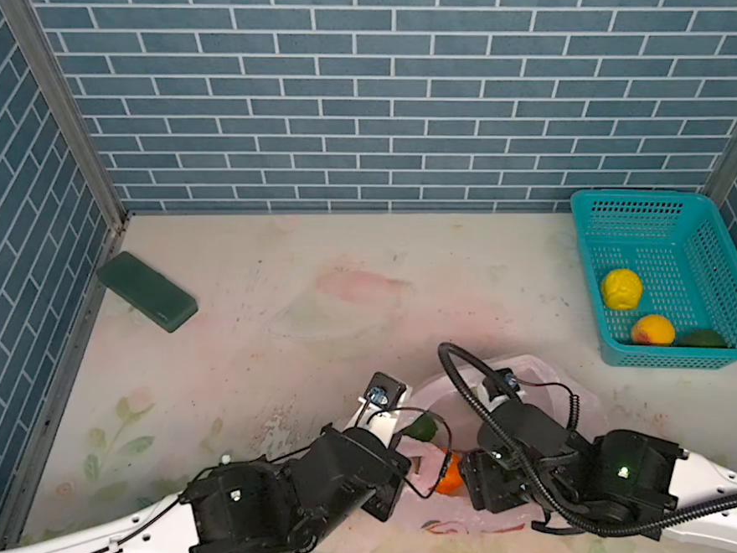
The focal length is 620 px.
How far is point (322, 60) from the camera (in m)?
1.019
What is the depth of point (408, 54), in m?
1.012
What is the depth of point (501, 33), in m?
0.982
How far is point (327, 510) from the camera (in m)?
0.531
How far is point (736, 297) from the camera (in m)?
1.016
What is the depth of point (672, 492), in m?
0.507
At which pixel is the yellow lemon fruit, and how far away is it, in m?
(622, 287), 1.055 m
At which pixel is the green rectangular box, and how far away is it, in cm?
(166, 303), 110.1 cm
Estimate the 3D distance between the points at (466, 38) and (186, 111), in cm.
50.4
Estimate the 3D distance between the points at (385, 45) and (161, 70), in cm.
38.0
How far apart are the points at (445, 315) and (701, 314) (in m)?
0.448
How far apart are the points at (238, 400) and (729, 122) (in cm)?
99.2
